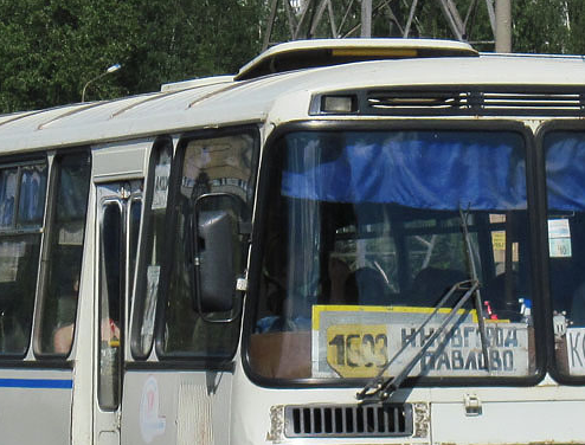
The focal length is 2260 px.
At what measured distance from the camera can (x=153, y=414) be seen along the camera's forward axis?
9.62 m

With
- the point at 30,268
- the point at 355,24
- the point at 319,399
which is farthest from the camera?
the point at 355,24

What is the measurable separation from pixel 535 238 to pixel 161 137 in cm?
191

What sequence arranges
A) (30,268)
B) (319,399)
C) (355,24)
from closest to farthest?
(319,399)
(30,268)
(355,24)

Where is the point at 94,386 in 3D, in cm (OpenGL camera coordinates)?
(-90, -75, -1029)

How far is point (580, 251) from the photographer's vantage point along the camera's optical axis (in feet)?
29.3

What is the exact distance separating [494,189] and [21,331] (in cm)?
309

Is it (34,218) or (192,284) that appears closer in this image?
(192,284)

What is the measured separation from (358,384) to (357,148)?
0.95 metres

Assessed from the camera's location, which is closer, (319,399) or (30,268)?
(319,399)

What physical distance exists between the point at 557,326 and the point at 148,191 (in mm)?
2104

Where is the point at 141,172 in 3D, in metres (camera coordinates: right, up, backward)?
(-0.67, 0.22, -10.04)

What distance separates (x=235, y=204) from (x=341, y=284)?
1.95 feet

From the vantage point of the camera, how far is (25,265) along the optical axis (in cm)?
1115

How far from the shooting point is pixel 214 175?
30.6 ft

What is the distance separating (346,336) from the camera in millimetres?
8597

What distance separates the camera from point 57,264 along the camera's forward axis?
35.4 ft

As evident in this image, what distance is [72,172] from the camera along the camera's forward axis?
10.8 m

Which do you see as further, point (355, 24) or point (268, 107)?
point (355, 24)

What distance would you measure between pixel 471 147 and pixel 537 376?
0.96 metres

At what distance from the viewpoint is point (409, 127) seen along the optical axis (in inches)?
351

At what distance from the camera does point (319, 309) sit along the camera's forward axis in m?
8.63

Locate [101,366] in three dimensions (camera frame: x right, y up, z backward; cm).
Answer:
(-87, -65, -1028)
